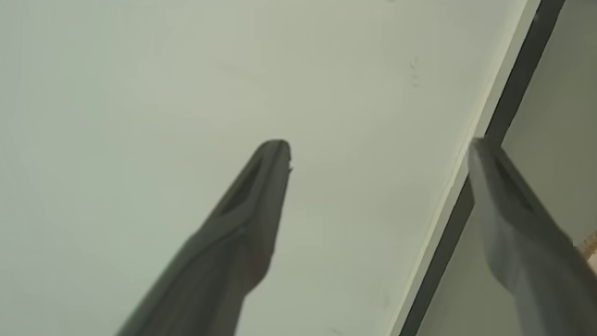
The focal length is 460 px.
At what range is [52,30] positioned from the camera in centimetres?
61.9

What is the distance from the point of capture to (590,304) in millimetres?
61

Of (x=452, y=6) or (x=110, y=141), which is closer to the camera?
(x=452, y=6)

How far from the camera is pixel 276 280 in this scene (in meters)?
0.883

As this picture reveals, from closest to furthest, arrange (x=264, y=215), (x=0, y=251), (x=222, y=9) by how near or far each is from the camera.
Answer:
(x=264, y=215)
(x=222, y=9)
(x=0, y=251)

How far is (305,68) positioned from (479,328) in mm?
540

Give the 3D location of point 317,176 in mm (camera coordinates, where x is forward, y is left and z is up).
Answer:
(761, -32, -14)

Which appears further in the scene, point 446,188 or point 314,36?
point 446,188

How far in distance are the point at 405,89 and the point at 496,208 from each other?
2.053 ft

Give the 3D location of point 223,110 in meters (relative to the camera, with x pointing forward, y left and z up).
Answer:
(0.690, 0.107, 0.085)

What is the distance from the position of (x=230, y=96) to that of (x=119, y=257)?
35.2 cm

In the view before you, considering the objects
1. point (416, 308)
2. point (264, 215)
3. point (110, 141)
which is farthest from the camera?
point (416, 308)

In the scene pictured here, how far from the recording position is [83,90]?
0.664m

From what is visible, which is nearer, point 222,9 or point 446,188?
point 222,9

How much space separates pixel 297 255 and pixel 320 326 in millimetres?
210

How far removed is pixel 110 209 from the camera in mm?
772

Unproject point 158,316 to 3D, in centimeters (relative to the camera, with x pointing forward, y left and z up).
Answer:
(7.4, 2.1, -2.2)

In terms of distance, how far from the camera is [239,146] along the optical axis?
72.4 centimetres

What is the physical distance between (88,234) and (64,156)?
14.5cm

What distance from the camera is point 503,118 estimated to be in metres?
0.712

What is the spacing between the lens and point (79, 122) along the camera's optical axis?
2.265 feet

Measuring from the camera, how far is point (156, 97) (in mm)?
675

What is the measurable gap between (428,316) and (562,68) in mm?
589
